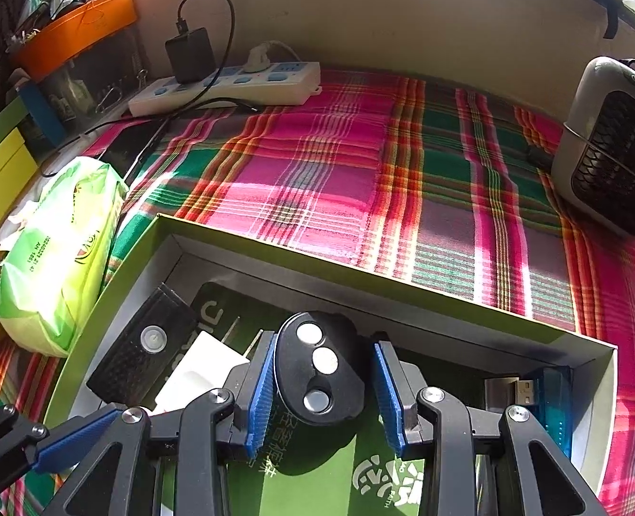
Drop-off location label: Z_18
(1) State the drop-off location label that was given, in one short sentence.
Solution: The drop-off location label is Z_18.
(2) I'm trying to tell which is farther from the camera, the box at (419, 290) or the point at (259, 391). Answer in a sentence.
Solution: The box at (419, 290) lies farther out.
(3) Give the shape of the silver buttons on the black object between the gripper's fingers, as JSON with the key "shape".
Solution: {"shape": "round"}
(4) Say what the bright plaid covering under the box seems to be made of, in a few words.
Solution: Woven fabric
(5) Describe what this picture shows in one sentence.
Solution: A two-fingered gripper holds a small black object with three round silver buttons over an open box of small items, on a colourful plaid cloth with a power strip and a green packet nearby.
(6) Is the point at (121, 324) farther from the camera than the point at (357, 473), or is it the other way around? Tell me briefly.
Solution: The point at (121, 324).
